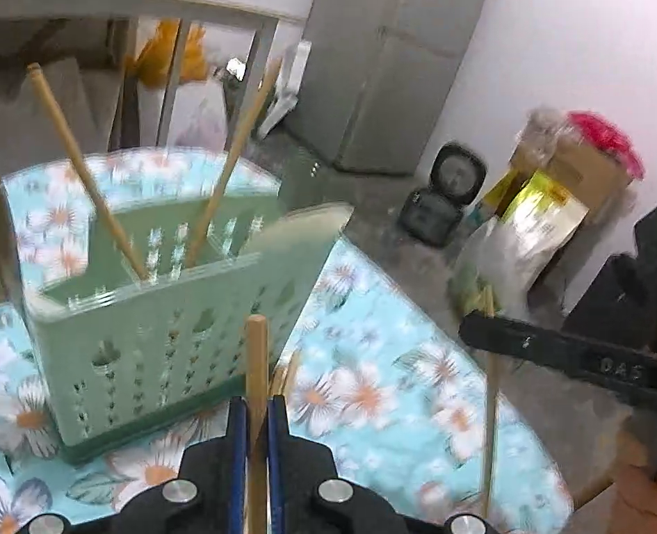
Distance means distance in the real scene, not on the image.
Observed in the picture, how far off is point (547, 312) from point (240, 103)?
1.593m

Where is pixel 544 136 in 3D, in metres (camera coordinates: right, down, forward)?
(0.911, -0.548, 1.563)

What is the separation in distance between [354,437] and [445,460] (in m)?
0.085

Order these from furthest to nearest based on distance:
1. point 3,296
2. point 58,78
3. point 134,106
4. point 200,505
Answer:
point 134,106 > point 58,78 > point 3,296 > point 200,505

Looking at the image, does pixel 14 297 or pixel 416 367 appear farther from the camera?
pixel 416 367

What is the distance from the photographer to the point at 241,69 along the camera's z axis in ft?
5.931

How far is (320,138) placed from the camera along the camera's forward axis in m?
2.116

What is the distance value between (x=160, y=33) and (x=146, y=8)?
112.1 centimetres

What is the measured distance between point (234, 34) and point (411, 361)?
1992 mm

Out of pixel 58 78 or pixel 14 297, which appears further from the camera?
pixel 58 78

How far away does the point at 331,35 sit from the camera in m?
1.952

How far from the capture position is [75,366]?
6.73 inches

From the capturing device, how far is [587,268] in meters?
1.787

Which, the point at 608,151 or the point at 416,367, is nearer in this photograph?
the point at 416,367

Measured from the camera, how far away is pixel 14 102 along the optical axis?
842mm

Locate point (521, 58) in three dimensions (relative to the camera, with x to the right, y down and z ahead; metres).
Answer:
(1.040, -1.087, 1.883)

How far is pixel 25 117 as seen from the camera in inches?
35.46

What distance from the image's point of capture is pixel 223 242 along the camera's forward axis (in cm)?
28.3

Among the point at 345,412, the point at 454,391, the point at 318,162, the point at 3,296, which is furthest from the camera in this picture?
the point at 318,162

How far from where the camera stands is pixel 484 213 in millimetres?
2067

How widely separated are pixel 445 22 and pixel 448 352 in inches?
77.18

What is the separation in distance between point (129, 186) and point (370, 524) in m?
0.470

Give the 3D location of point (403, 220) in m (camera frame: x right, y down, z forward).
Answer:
(0.324, -0.202, 1.812)
